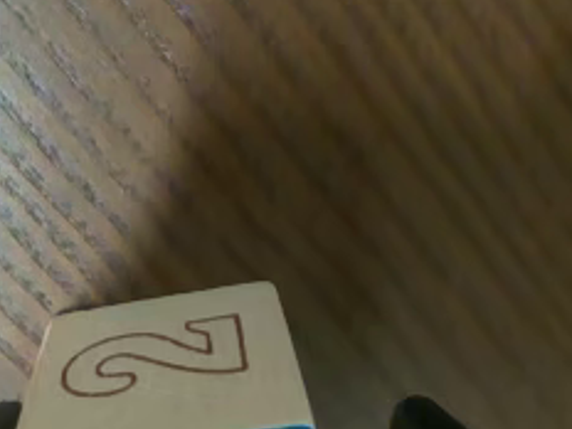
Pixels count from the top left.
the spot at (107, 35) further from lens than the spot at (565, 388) no
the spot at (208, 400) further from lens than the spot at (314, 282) no
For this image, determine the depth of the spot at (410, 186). 101 mm
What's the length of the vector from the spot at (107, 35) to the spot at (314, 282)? 40 mm
